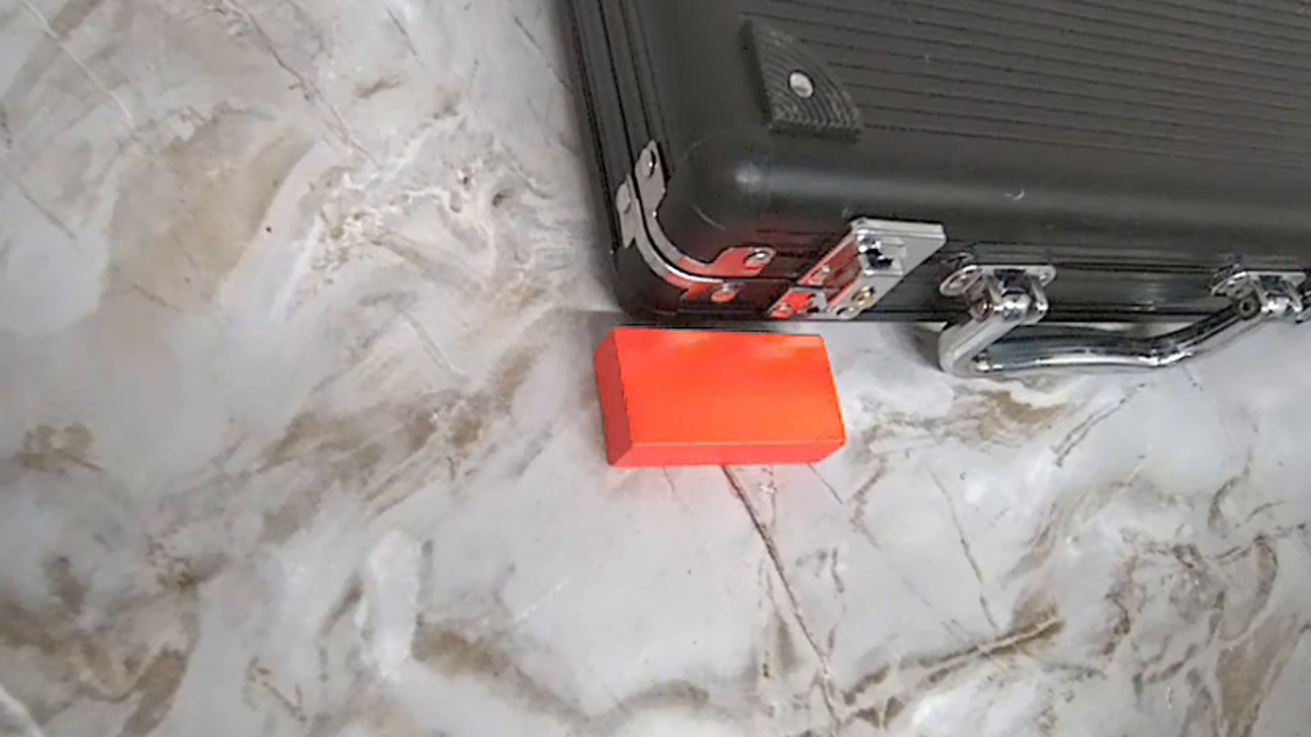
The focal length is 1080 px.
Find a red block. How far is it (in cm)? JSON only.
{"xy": [707, 396], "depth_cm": 26.2}
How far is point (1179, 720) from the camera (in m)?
0.309
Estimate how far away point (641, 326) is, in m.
0.260
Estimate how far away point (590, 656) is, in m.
0.244
